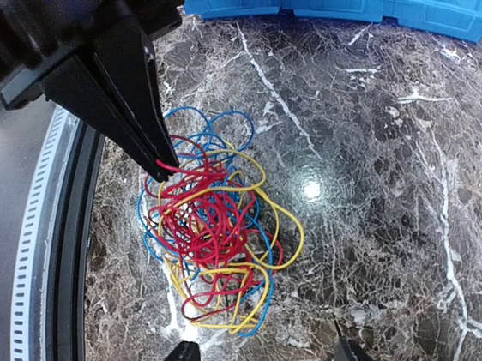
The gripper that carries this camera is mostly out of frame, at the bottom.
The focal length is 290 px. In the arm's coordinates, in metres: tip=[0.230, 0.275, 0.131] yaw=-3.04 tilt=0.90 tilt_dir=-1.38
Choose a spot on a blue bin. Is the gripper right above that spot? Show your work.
Blue bin: pixel (472, 21)
Where the gripper would land: (286, 345)
Error right in the image ~ 0.265 m
Error up in the image ~ 0.343 m
Image right, in the arm's axes = (cos(yaw), sin(yaw)) = (cos(-3.04), sin(-3.04)) = (-0.995, -0.101)
Image up, in the arm's axes = (-sin(yaw), cos(yaw)) = (0.101, -0.995)
Move = error right * image right + error up * image up = 0.265 * (-0.995, -0.101) + 0.343 * (0.101, -0.995) = (-0.229, -0.368) m
New position = tip + move = (0.230, 0.275) + (-0.229, -0.368) = (0.001, -0.093) m
Length of the move = sqrt((-0.229)**2 + (-0.368)**2) = 0.433 m
Lined up (within 0.02 m)? 0.433 >= 0.02, so no
